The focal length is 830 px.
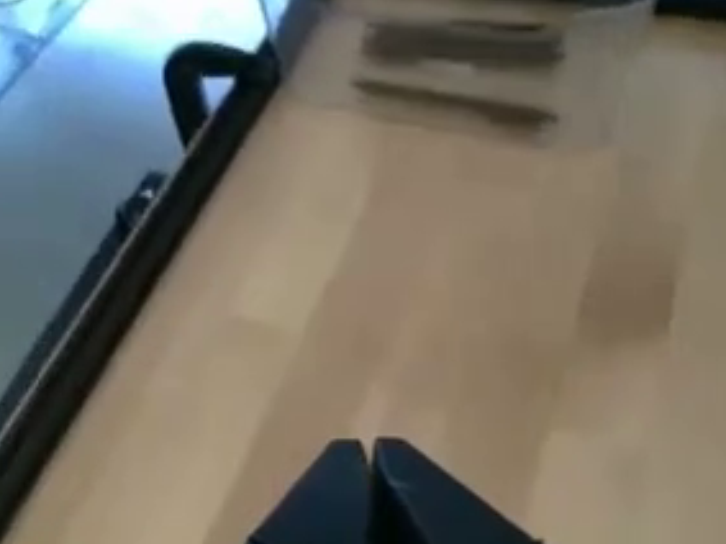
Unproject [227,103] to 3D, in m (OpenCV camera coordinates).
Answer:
(-0.098, -0.118, 0.595)

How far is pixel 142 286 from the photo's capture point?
0.494m

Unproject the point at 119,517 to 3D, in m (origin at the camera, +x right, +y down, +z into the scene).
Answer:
(-0.123, 0.124, 0.402)

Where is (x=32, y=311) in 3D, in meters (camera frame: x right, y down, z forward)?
(-0.699, 0.083, 1.694)

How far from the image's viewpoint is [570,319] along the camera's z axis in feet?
1.532

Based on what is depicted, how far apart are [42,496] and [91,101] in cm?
194.2

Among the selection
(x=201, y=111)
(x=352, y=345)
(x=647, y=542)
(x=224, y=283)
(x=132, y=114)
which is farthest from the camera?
(x=132, y=114)

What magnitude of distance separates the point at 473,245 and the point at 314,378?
0.131 metres

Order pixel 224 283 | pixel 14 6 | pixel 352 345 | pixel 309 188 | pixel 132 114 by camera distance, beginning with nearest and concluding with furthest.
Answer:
pixel 352 345
pixel 224 283
pixel 309 188
pixel 132 114
pixel 14 6

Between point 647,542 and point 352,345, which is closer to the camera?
point 647,542

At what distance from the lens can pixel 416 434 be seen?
0.425 metres

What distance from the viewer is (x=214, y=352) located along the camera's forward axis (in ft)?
1.532

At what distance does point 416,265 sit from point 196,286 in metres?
0.133

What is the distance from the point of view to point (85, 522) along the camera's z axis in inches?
15.78

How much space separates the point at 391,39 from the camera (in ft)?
2.102

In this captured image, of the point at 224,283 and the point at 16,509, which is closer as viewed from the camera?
the point at 16,509

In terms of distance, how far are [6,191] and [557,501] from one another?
185.7 centimetres

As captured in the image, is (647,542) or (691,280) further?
(691,280)

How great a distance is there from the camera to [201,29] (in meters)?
2.372

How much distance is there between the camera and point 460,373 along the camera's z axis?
0.448m

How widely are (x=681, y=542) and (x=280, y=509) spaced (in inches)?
13.81

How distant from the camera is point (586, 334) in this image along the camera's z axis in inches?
18.10

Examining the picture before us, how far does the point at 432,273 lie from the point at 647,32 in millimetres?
275
